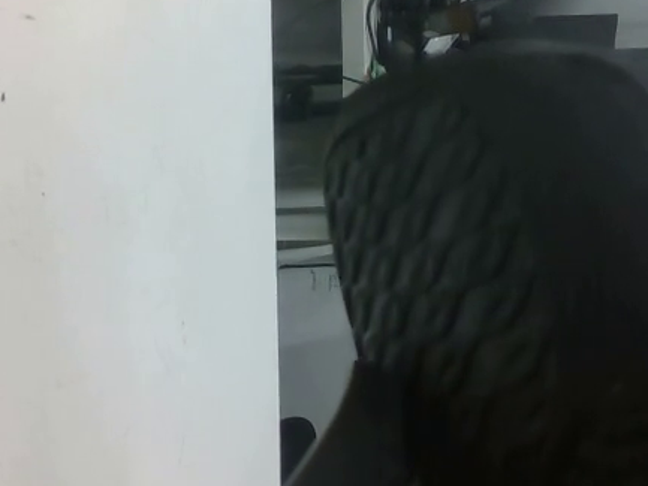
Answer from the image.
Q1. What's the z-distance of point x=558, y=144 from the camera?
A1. It's 9.7cm away.

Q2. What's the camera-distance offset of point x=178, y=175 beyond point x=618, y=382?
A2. Roughly 51.4cm farther from the camera.

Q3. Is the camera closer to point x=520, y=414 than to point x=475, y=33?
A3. Yes.

